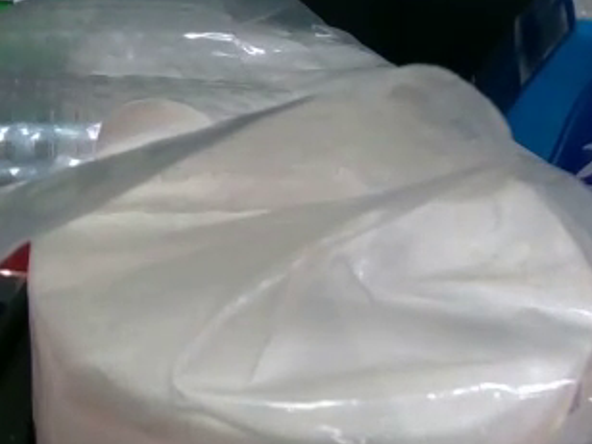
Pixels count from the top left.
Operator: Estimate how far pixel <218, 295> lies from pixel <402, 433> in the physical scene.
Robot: About 2.7 cm
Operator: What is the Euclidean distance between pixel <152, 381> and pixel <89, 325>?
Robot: About 1.1 cm
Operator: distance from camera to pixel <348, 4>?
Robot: About 51.3 cm
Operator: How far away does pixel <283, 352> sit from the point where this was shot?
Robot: About 7.3 cm
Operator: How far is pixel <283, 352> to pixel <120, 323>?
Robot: About 2.0 cm
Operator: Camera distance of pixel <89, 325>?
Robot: About 7.5 cm
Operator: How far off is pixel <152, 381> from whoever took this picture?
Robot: About 7.0 cm
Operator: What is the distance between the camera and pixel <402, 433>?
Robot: About 7.0 cm
